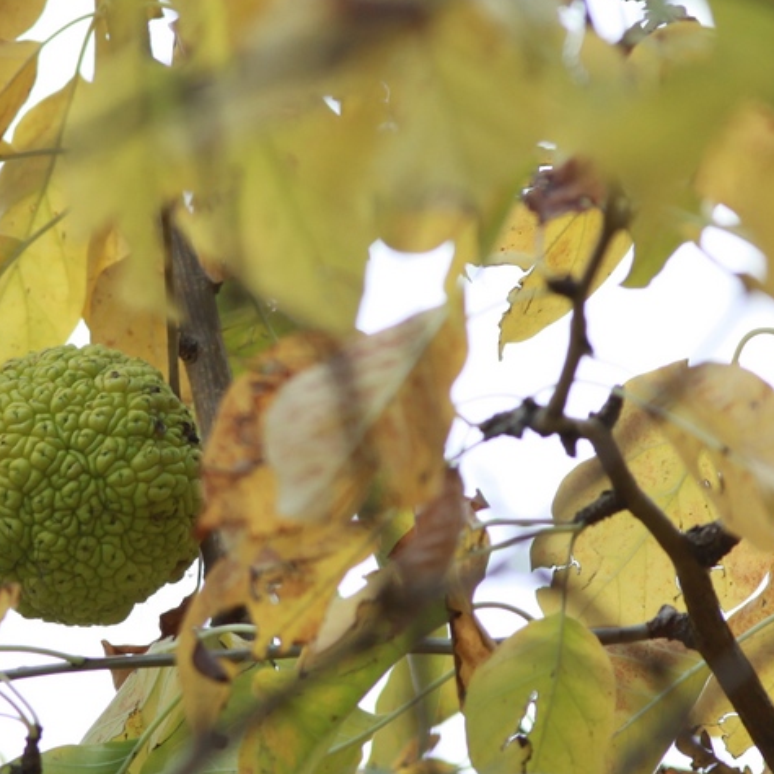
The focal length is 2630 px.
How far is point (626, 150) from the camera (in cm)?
60.1
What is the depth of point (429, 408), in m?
0.764
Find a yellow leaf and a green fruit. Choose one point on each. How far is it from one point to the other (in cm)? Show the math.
Yellow leaf: pixel (21, 268), depth ≈ 121.8 cm
Green fruit: pixel (72, 483), depth ≈ 106.5 cm
Difference in the image plane ≈ 10.8 cm
Depth difference = 121.8 − 106.5 = 15.3 cm
Straight-line distance = √(difference in the image plane² + depth difference²) = √(10.8² + 15.3²) = 18.7 cm
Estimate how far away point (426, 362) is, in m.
0.763
